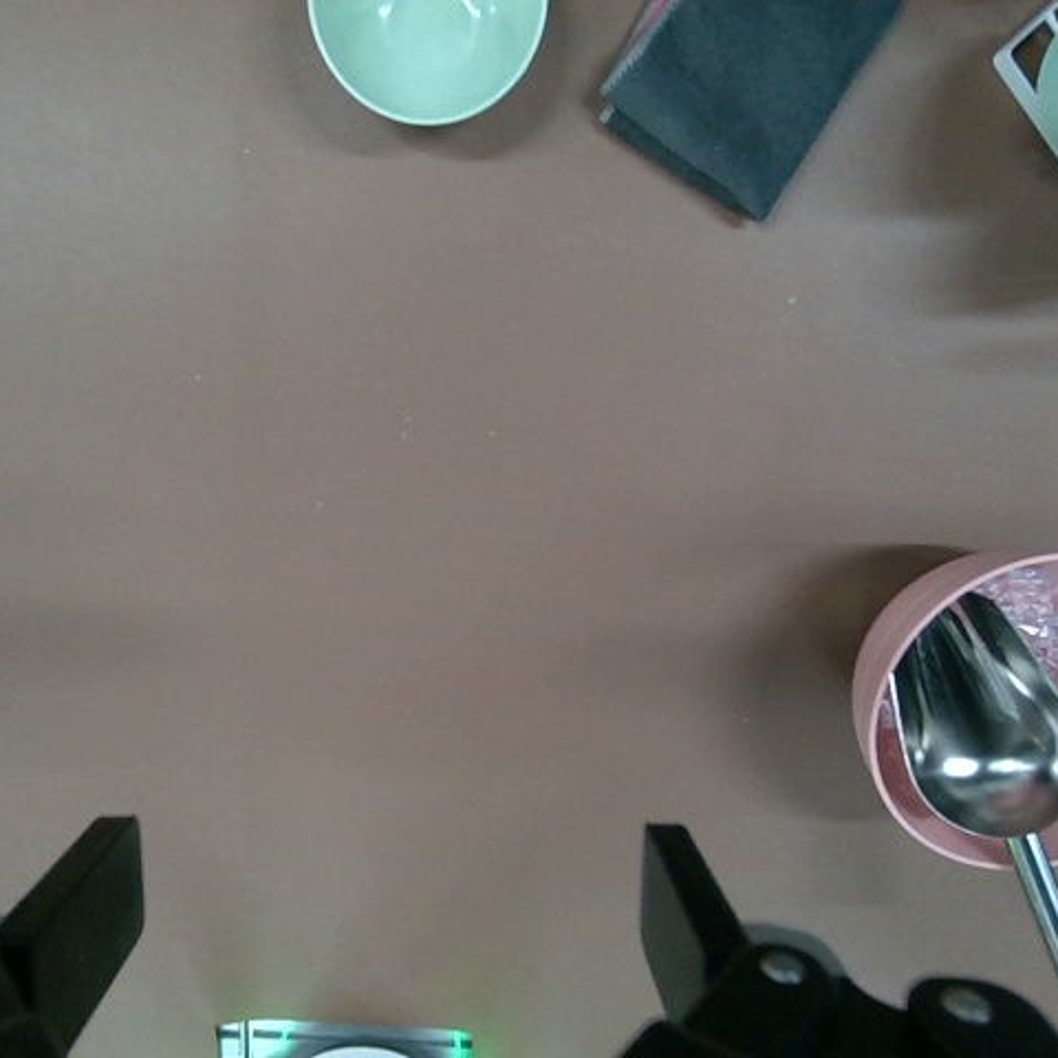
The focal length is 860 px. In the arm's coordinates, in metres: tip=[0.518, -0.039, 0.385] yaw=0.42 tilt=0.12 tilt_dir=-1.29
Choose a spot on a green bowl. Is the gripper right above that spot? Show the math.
Green bowl: at (417, 60)
Going straight down, the gripper lands at: (441, 483)
Error right in the picture ≈ -0.011 m
Error up in the picture ≈ 0.241 m
Picture right, in the arm's axes = (cos(yaw), sin(yaw)) = (cos(0.42), sin(0.42)) = (0.913, 0.408)
Picture up, in the arm's axes = (-sin(yaw), cos(yaw)) = (-0.408, 0.913)
Move = error right × picture right + error up × picture up = -0.011 × (0.913, 0.408) + 0.241 × (-0.408, 0.913) = (-0.108, 0.216) m
New position = tip + move = (0.518, -0.039) + (-0.108, 0.216) = (0.410, 0.177) m
Distance to move = √((-0.108)² + 0.216²) = 0.241 m
Lined up (within 0.02 m)? 0.241 ≥ 0.02, so no
